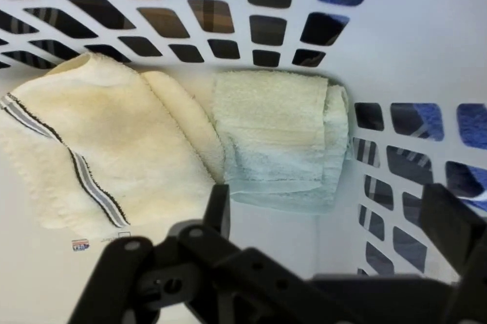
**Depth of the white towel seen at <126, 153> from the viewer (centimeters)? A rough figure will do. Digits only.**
31

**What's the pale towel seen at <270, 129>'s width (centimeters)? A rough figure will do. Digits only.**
12

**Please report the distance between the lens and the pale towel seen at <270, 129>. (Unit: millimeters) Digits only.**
328

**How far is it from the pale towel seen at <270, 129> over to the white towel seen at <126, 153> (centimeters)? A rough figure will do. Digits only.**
13

